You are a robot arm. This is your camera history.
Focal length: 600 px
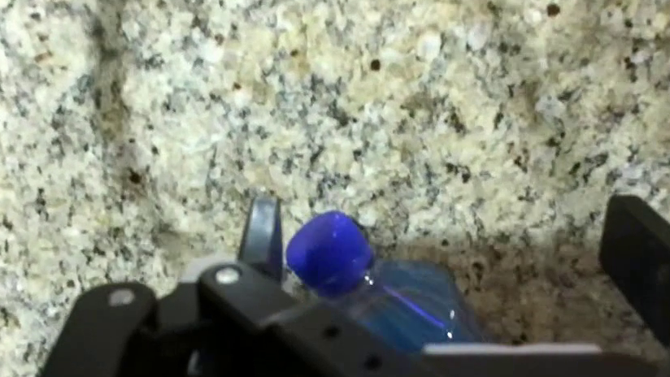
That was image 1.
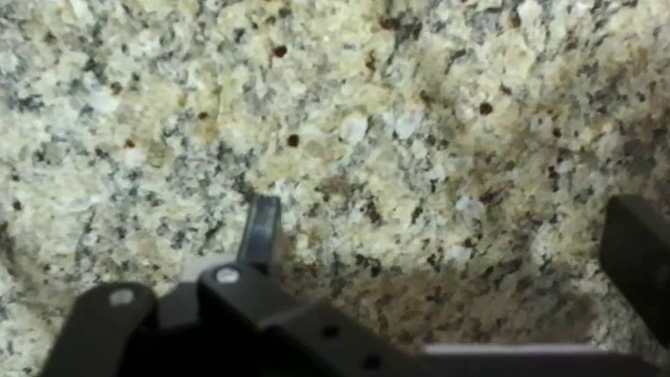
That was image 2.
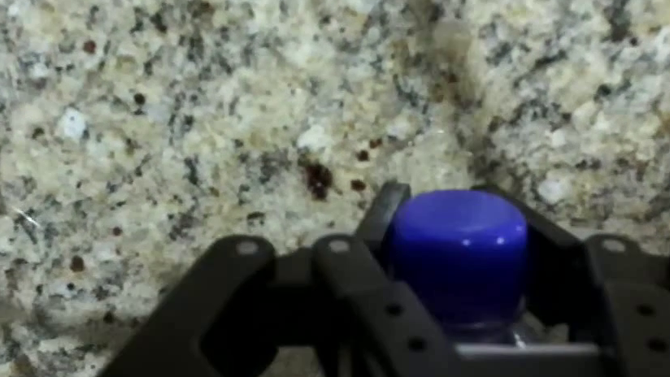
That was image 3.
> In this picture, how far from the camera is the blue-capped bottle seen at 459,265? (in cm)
12.5 centimeters.
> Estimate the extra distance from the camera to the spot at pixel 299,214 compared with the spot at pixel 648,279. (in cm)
6.7 centimeters.
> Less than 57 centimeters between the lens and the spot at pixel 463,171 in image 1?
Yes.
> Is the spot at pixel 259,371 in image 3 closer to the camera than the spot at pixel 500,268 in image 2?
Yes.
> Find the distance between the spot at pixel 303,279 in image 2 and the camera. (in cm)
24.0 centimeters.
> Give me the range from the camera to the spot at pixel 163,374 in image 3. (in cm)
9.0 centimeters.
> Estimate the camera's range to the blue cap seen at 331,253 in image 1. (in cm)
23.0 centimeters.
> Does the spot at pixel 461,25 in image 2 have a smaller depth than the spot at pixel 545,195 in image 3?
No.
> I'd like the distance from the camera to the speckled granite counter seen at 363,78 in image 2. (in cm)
21.8 centimeters.
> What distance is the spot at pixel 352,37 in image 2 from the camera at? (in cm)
21.2 centimeters.
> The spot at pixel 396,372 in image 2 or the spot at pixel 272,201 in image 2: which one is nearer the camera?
The spot at pixel 396,372 in image 2.
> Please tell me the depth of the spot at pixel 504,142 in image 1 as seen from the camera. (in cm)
25.8 centimeters.
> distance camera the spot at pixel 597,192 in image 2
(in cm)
24.7 centimeters.
